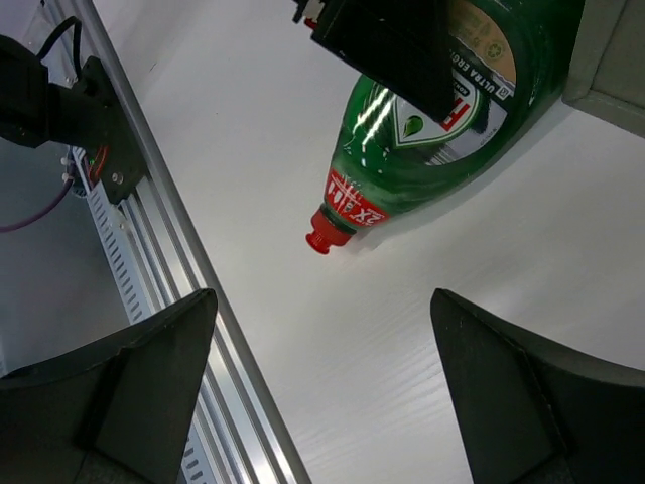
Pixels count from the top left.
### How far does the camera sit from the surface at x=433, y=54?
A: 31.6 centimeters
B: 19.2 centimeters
B

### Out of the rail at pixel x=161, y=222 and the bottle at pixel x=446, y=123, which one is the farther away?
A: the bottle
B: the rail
B

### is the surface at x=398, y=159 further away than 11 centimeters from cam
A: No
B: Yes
B

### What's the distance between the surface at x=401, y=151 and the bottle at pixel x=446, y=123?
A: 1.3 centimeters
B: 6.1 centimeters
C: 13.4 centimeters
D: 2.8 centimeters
D

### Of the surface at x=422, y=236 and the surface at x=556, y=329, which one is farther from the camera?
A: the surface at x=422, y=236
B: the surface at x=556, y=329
A

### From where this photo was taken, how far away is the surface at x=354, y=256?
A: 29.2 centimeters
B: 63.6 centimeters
A

